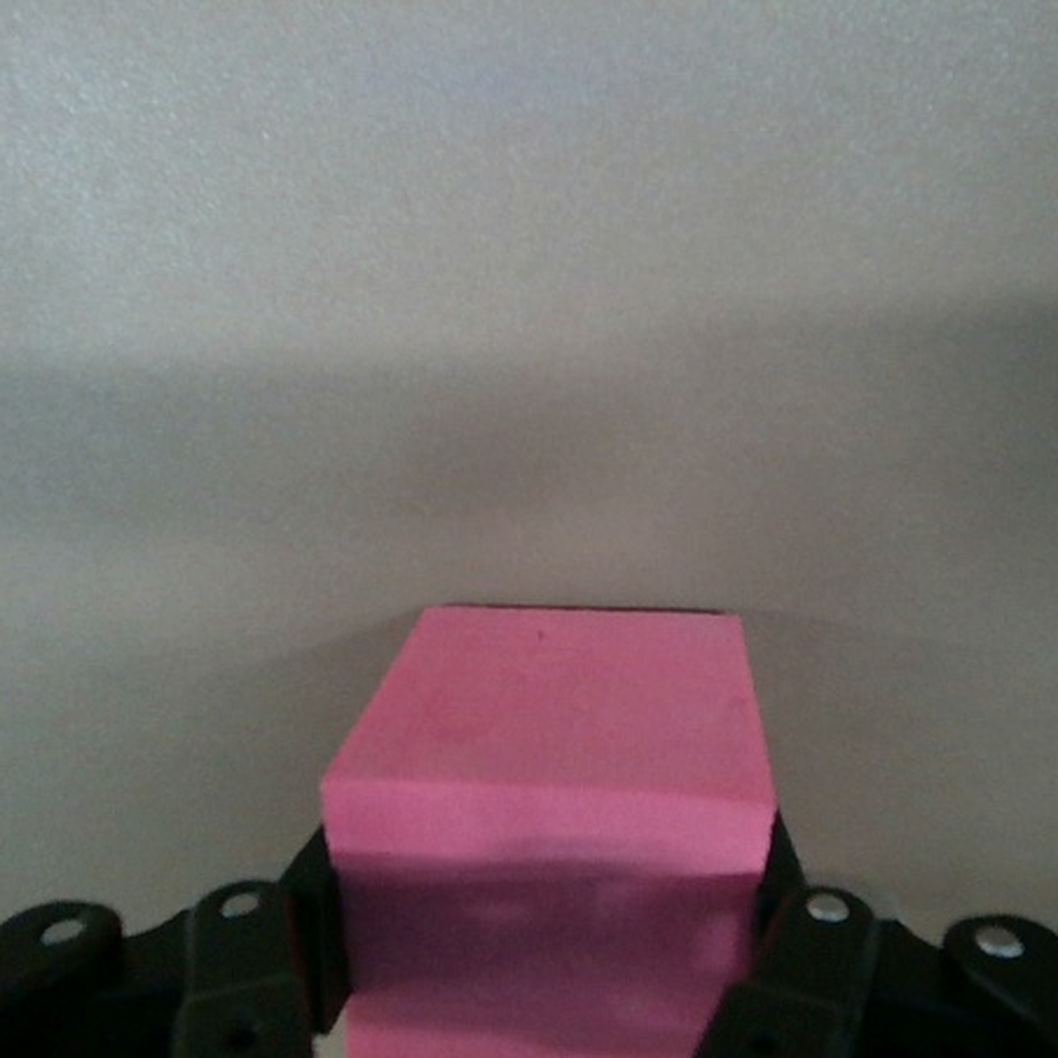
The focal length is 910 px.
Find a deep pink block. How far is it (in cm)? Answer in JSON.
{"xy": [551, 801], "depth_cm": 11.9}
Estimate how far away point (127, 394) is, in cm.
16.3
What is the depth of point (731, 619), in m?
0.171
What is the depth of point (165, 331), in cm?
16.0
